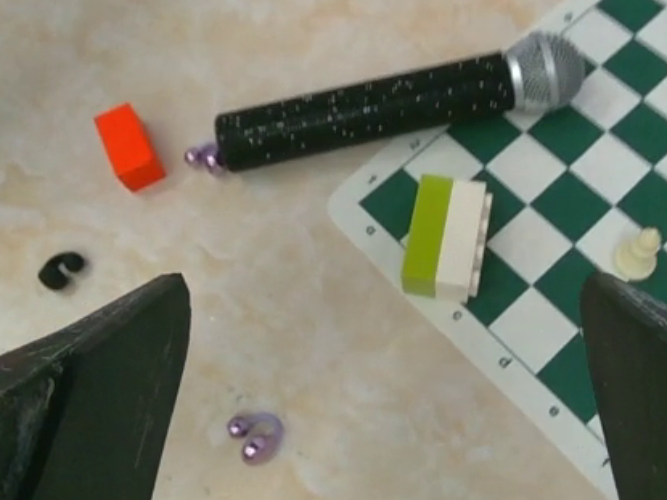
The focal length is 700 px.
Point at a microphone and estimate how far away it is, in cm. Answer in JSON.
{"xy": [524, 79], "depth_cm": 42.4}
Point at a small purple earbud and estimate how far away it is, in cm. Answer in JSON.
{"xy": [254, 428], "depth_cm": 38.4}
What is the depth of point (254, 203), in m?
0.443
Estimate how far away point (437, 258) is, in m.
0.386
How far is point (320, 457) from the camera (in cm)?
37.5
